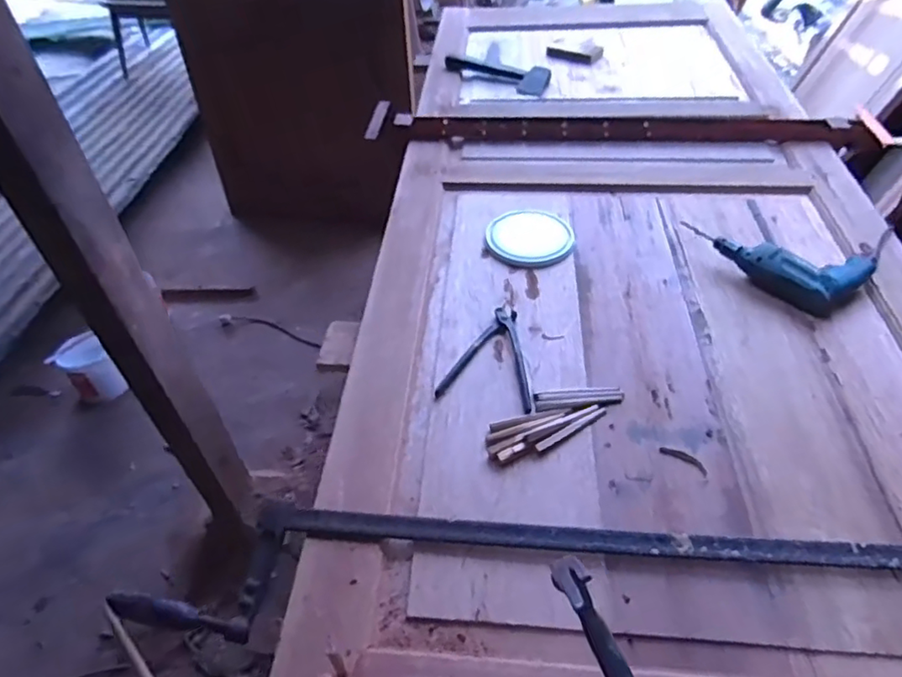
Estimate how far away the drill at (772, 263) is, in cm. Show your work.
Opposite edges: (680, 224), (888, 233)
Actual span ≈ 37.9 cm
Span in the image = √((888 − 680)² + (233 − 224)²) = 208 px
Focal length ≈ 590 px
Depth = focal length × actual span ÷ span in the image = 590 × 37.9 ÷ 208 = 107.5 cm
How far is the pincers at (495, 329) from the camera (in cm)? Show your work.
Opposite edges: (516, 312), (435, 399)
Actual span ≈ 19.3 cm
Span in the image = √((516 − 435)² + (399 − 312)²) = 119 px
Depth = focal length × actual span ÷ span in the image = 590 × 19.3 ÷ 119 = 95.7 cm
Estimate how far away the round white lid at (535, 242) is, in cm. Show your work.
Opposite edges: (484, 238), (575, 238)
Actual span ≈ 17.9 cm
Span in the image = 575 − 484 = 91 px
Depth = focal length × actual span ÷ span in the image = 590 × 17.9 ÷ 91 = 116.1 cm
